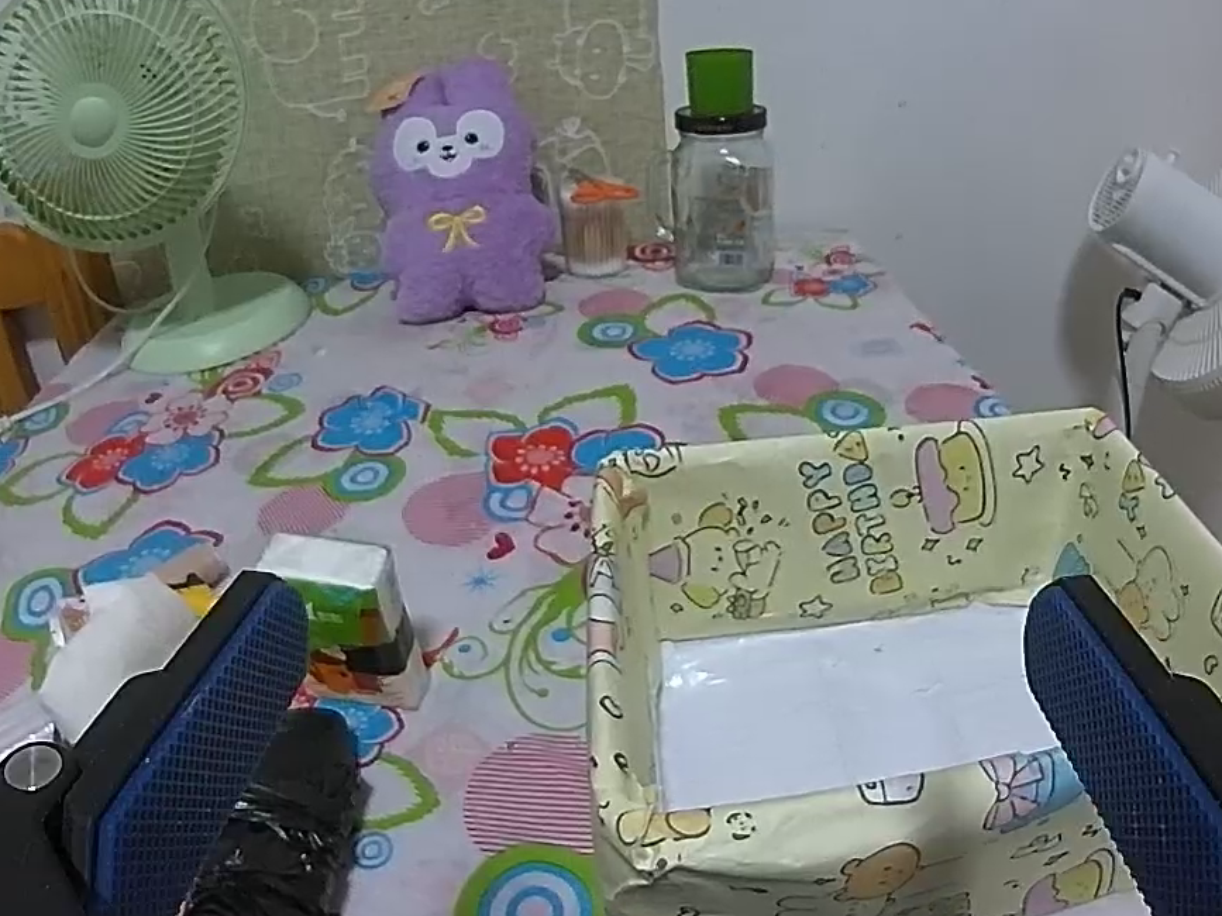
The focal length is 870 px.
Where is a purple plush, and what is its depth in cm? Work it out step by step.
Location: (464, 195)
Opposite edges: (377, 204), (539, 177)
Size in the image = sqrt((539 - 377)^2 + (204 - 177)^2) = 164 px
Real size: about 13.7 cm
Depth = focal length * real size / size in the image = 870 * 13.7 / 164 = 72.7 cm
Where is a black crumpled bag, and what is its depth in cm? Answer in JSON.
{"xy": [281, 843], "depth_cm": 22.4}
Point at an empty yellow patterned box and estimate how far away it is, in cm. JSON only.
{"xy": [933, 498], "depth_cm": 31.5}
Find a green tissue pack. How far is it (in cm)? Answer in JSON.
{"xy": [344, 610], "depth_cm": 29.2}
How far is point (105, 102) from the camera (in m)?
0.483
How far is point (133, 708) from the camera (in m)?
0.073
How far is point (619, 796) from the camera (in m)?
0.175
